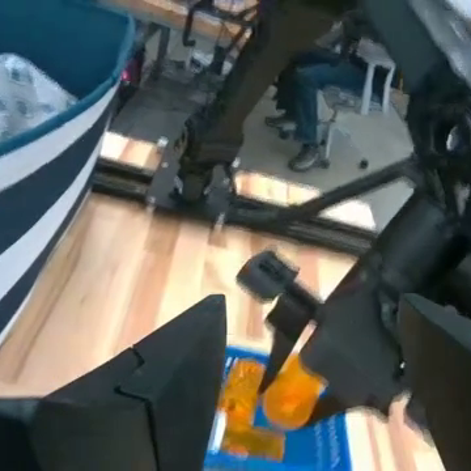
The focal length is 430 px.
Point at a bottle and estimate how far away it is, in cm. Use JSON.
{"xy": [291, 397], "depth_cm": 33.9}
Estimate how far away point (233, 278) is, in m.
0.600
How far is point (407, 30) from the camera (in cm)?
28.0
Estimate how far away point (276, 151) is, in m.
2.818
